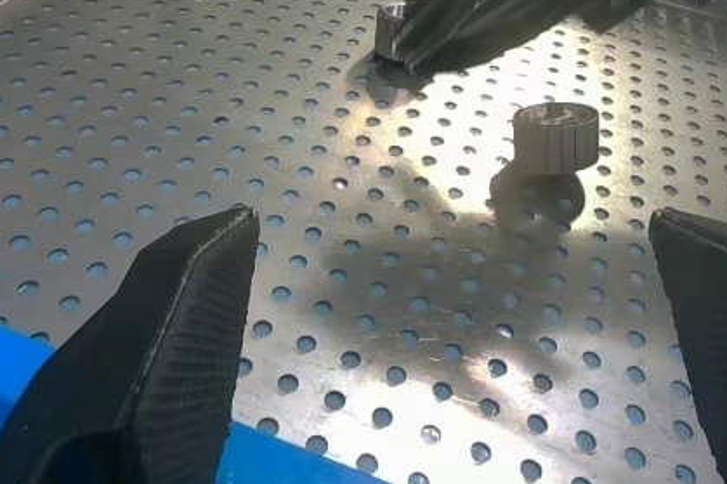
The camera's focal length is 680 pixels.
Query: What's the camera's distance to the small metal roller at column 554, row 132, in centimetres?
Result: Roughly 28 centimetres from the viewpoint.
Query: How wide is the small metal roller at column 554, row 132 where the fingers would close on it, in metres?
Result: Something like 0.03 metres.
